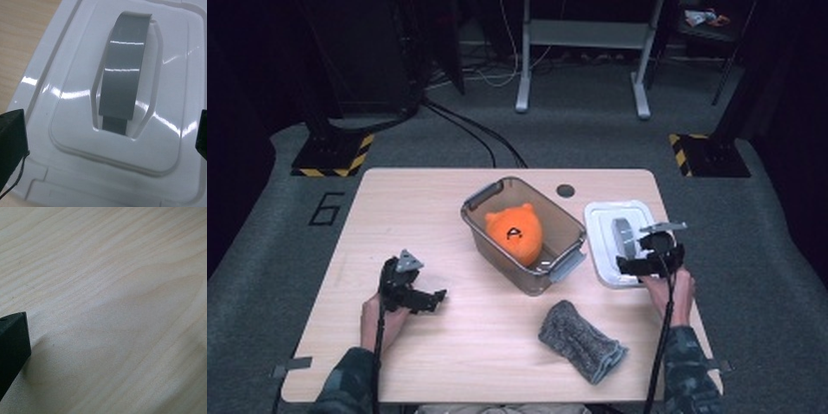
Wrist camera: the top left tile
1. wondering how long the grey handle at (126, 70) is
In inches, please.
About 3.7 in.
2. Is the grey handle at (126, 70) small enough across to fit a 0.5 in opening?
Nope.
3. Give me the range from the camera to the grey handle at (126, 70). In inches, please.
About 5.0 in.
